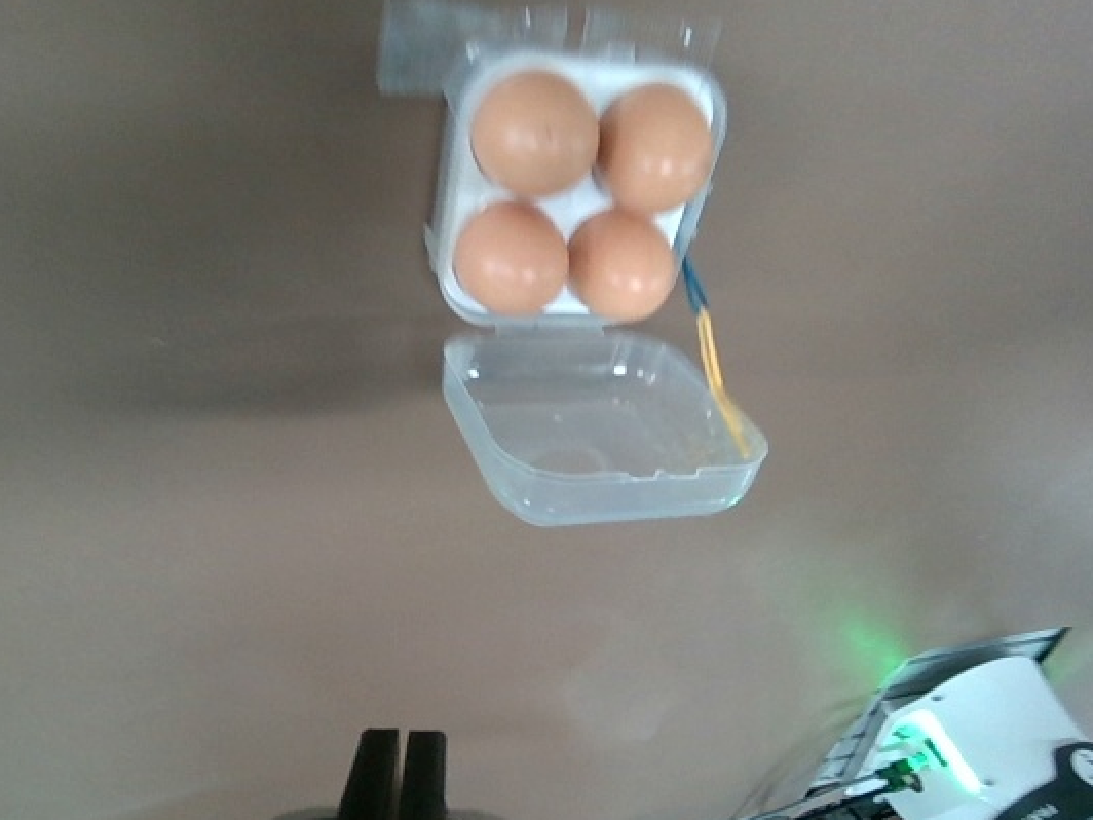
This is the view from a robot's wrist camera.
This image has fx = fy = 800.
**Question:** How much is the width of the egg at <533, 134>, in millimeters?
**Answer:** Roughly 43 millimeters.

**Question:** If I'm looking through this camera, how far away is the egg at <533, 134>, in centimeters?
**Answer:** 26.4 centimeters from the camera.

